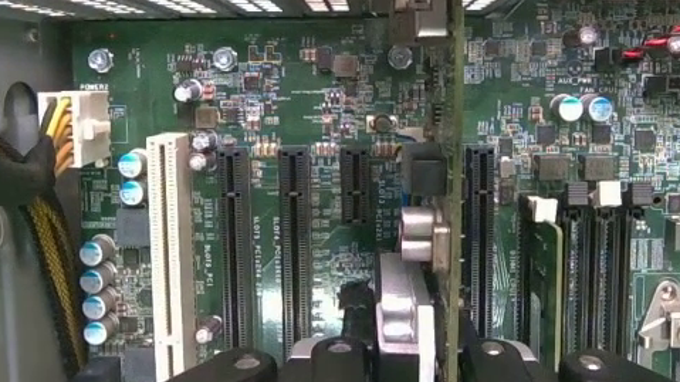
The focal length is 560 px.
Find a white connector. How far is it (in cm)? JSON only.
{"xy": [91, 127], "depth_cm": 17.1}
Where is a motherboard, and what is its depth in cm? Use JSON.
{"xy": [677, 162], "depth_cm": 19.1}
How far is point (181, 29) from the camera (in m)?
0.188
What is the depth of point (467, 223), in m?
0.186
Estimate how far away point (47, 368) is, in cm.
18.4
